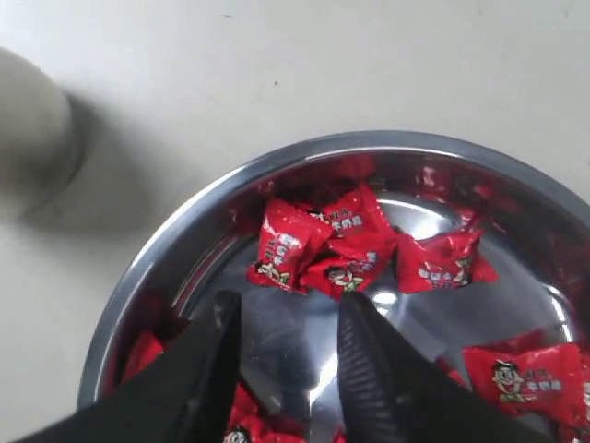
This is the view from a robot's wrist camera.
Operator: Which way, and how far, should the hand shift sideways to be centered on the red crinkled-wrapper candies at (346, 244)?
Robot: Right: 0.9 inches
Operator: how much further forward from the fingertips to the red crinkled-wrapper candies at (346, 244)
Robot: Approximately 2.7 inches
